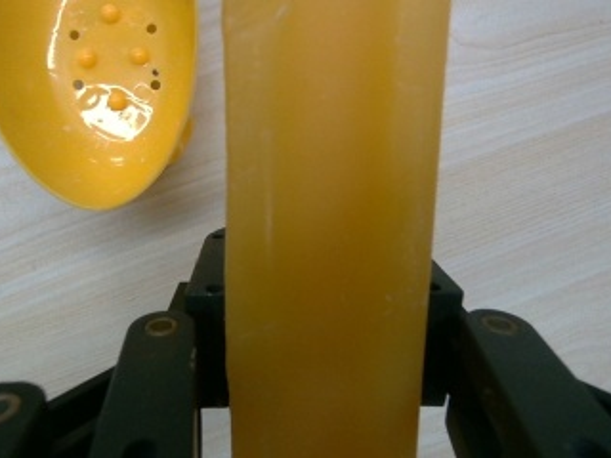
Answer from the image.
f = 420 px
Operator: Pick the nearer of the orange-yellow slab at column 335, row 191 and the surface at column 31, row 310.
[A] the surface at column 31, row 310
[B] the orange-yellow slab at column 335, row 191
Robot: B
Operator: For this image, determine the depth of the surface at column 79, row 247.
[A] 3.8 inches
[B] 1.9 inches
[C] 0.9 inches
[D] 7.5 inches
Robot: D
Operator: what is distance of the glossy yellow scoop-like bowl at column 90, row 105 to the camera
[A] 6.1 inches
[B] 10.9 inches
[C] 19.5 inches
Robot: A
Operator: How distant is the orange-yellow slab at column 335, row 191 from the glossy yellow scoop-like bowl at column 90, row 105?
[A] 9.4 inches
[B] 5.3 inches
Robot: B
Operator: Of the two, the surface at column 558, row 187 and the surface at column 340, row 405, which one is farther back?
[A] the surface at column 558, row 187
[B] the surface at column 340, row 405
Robot: A
Operator: Looking at this photo, what's the depth of the surface at column 405, row 153?
[A] 1.7 inches
[B] 2.4 inches
[C] 3.6 inches
Robot: B
Operator: Need to know the nearer one: the surface at column 41, row 359 or the surface at column 102, row 136.
[A] the surface at column 41, row 359
[B] the surface at column 102, row 136
Robot: B
